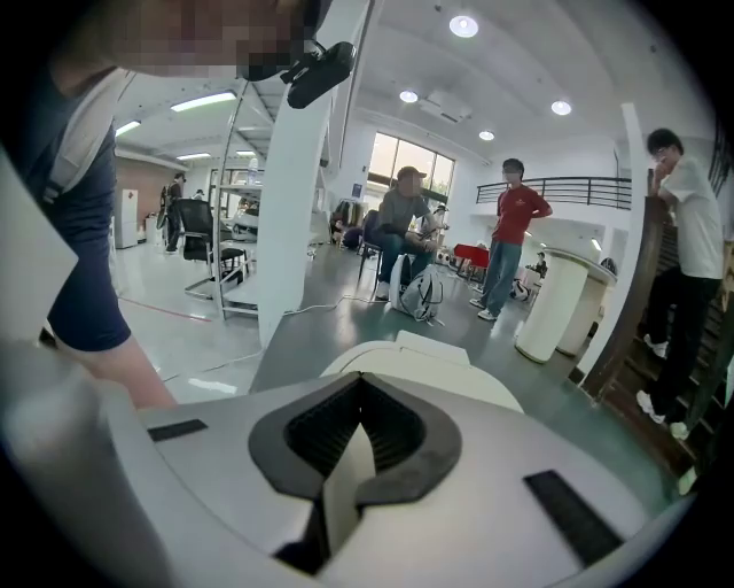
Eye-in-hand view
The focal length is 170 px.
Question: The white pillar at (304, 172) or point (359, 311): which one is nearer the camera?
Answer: the white pillar at (304, 172)

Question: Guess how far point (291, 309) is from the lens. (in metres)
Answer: 1.016 m

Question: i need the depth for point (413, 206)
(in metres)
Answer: 1.577 m

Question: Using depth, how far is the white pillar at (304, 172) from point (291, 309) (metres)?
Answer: 0.775 m

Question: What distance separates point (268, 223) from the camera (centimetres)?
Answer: 80.9 cm

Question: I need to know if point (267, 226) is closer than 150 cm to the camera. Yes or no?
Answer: yes

